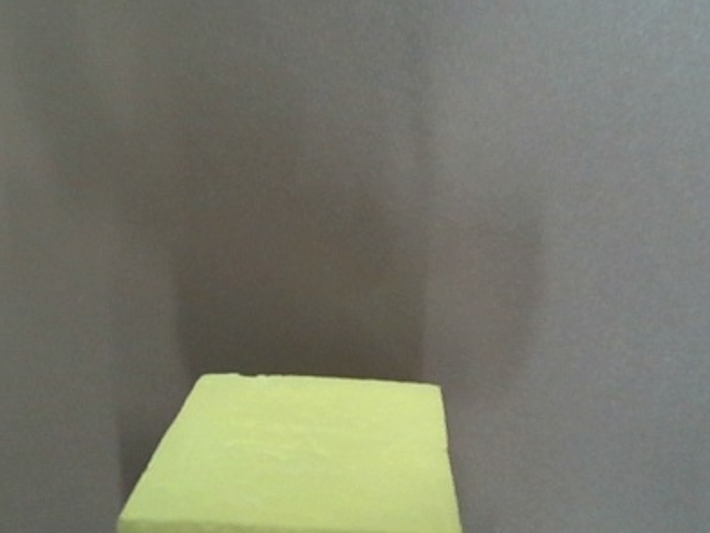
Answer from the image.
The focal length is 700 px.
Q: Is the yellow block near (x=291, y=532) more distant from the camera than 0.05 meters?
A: Yes.
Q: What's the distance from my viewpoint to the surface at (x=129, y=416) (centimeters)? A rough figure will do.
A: Around 21 centimeters.
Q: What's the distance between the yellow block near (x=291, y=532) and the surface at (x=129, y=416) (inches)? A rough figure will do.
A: roughly 4 inches
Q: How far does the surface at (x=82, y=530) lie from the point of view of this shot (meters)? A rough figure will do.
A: It's roughly 0.21 meters from the lens.
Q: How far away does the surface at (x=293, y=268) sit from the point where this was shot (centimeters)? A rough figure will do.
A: Its depth is about 19 centimeters.
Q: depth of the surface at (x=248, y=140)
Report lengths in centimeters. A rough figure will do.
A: Maybe 19 centimeters.
